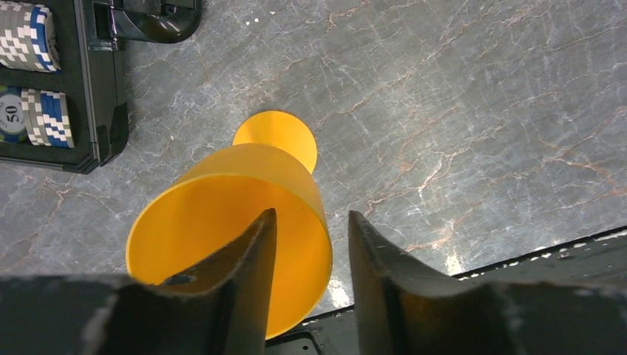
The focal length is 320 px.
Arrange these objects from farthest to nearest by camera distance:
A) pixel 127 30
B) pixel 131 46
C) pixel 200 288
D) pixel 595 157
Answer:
pixel 595 157, pixel 131 46, pixel 127 30, pixel 200 288

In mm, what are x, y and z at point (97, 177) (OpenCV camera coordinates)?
(-202, -1, 289)

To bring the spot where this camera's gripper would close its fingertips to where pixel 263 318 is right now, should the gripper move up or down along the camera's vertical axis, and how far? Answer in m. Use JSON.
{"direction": "down", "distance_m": 0.028}

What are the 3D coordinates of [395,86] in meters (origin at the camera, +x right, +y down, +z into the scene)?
(0.064, -0.076, 0.264)

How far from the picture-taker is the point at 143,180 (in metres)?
0.290

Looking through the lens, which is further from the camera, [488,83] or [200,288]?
[488,83]

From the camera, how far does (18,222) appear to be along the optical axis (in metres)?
0.303

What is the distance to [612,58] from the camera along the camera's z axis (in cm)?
25.9

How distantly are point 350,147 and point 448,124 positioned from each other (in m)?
0.087

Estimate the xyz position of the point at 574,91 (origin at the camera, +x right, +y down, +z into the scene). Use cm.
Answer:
(21.7, -7.4, 26.7)

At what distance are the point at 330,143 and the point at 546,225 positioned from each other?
0.760ft

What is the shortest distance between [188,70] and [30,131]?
0.371 feet

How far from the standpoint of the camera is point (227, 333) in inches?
2.48

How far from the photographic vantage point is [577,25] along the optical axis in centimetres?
24.9

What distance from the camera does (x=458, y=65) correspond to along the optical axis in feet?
0.849

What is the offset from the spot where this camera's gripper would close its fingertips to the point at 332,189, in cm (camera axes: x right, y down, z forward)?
(1.5, -0.8, 14.7)

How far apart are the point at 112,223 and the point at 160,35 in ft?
0.615

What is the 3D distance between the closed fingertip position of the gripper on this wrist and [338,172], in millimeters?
144

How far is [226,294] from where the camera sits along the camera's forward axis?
6.4 centimetres

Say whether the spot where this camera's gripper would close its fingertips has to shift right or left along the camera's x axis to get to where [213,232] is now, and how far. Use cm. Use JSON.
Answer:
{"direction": "left", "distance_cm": 5.3}

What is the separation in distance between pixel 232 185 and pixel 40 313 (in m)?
0.140

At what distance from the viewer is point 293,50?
0.831 ft

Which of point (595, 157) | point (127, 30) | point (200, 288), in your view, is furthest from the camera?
point (595, 157)

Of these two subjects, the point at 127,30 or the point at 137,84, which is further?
the point at 137,84

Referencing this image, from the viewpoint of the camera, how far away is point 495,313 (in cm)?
3.5

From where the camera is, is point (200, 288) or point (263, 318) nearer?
point (200, 288)

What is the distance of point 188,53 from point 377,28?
0.495 ft
